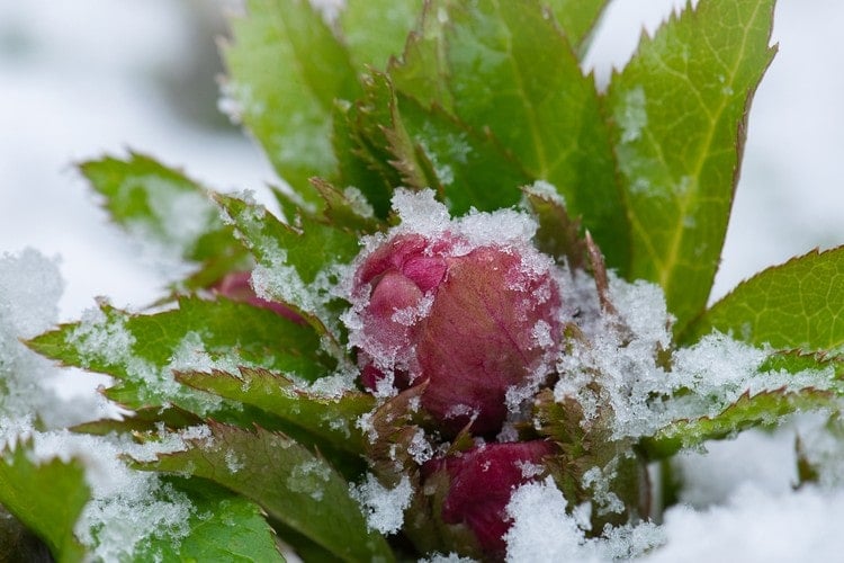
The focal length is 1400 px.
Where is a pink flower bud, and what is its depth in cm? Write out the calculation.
Position in the image: (456, 324)
Endpoints: (355, 297), (557, 349)
Span in pixels = √((557 − 355)² + (349 − 297)²) = 209 px
True span ≈ 2.2 cm
Depth = focal length × true span / span in pixels = 1400 × 2.2 / 209 = 14.7 cm
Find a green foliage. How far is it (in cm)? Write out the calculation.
Position in the image: (181, 347)
Endpoints: (35, 349), (316, 345)
Span in pixels = √((316 − 35)² + (349 − 345)²) = 281 px
True span ≈ 3.1 cm
Depth = focal length × true span / span in pixels = 1400 × 3.1 / 281 = 15.4 cm
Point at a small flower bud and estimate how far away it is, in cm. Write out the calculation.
Position in the image: (487, 486)
Endpoints: (454, 524), (532, 440)
Span in pixels = √((532 − 454)² + (524 − 440)²) = 115 px
True span ≈ 1.2 cm
Depth = focal length × true span / span in pixels = 1400 × 1.2 / 115 = 14.6 cm
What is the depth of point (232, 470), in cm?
14.6
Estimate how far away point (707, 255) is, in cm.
16.7
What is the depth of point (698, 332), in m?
0.163
